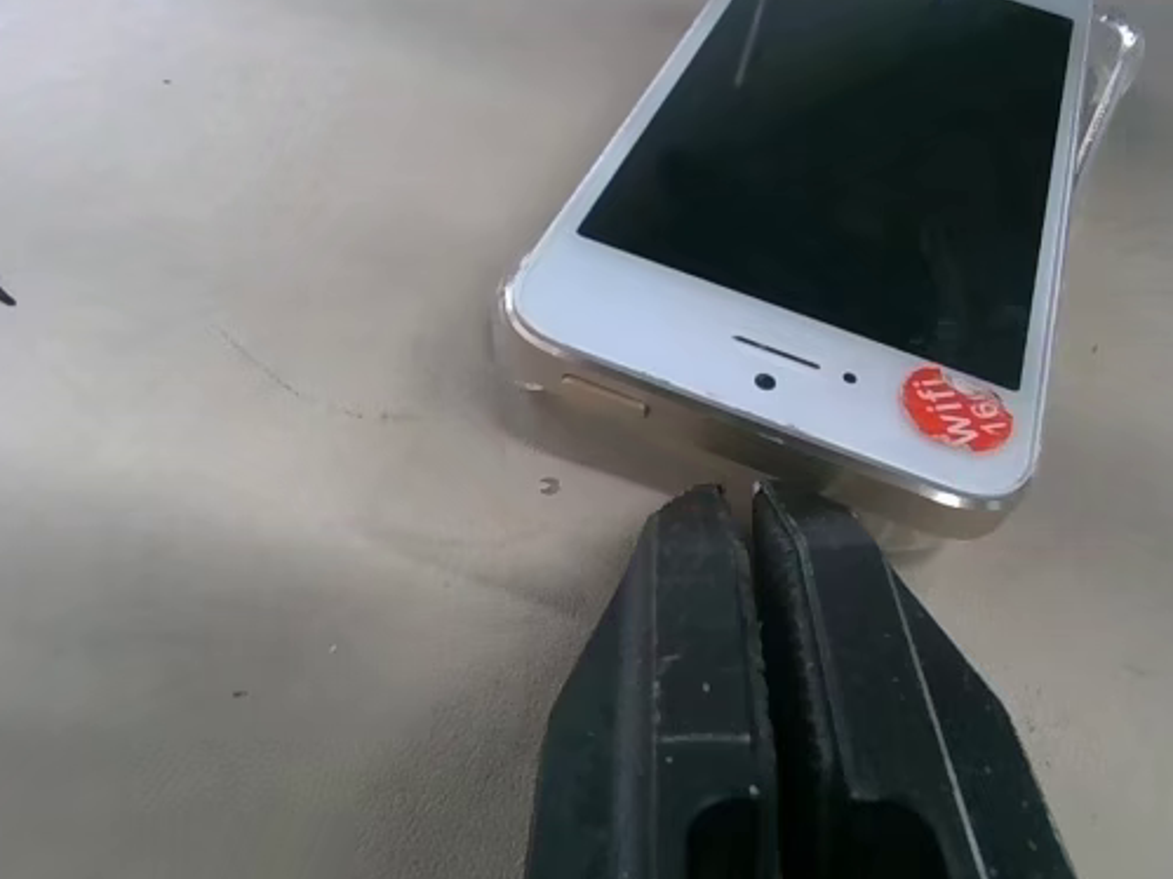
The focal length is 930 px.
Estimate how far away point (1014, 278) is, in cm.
11.3
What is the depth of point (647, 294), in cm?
10.4
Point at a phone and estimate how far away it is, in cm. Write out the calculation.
Pixel: (800, 273)
Opposite edges: (625, 122), (1058, 278)
Size in the image = √((1058 − 625)² + (278 − 122)²) = 460 px
True size ≈ 5.8 cm
Distance from the camera = focal length × true size / size in the image = 930 × 5.8 / 460 = 11.7 cm
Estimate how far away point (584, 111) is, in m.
0.14
